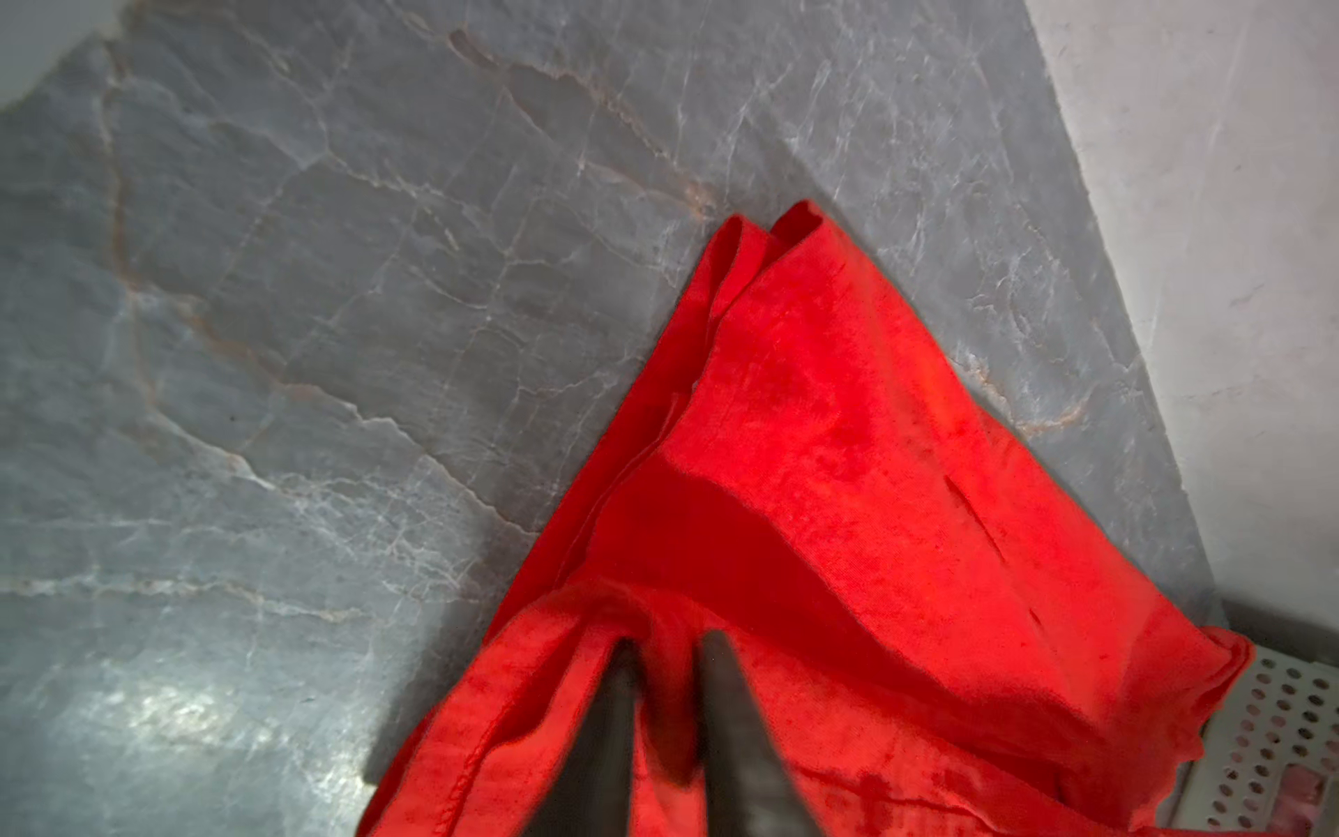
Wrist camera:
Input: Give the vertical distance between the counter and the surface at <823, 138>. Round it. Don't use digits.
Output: Zero inches
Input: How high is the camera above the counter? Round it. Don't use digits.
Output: Five inches
